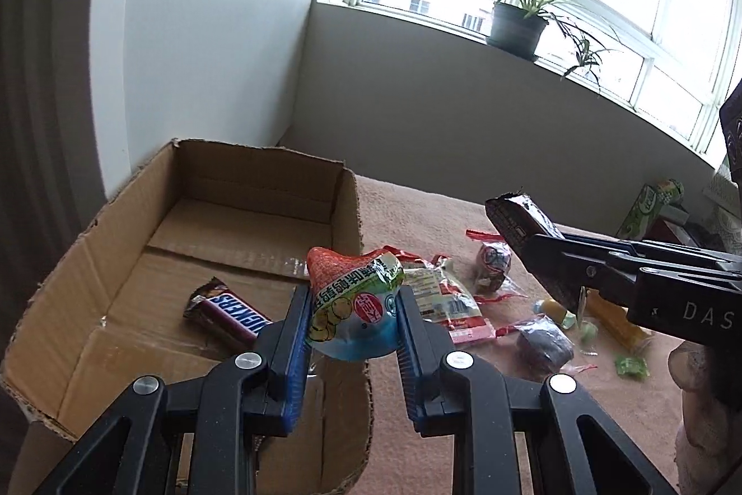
Q: Please tell me the depth of the small round snack pack at (355,315) as seen from the camera. I need it in centimeters.
A: approx. 10.0 cm
Q: Please tell me the depth of the cardboard box as seen from the camera. I need it in centimeters.
A: approx. 30.5 cm
Q: To pick up the small round snack pack at (355,315), how wide is it across? I need it in centimeters.
A: approx. 2.6 cm
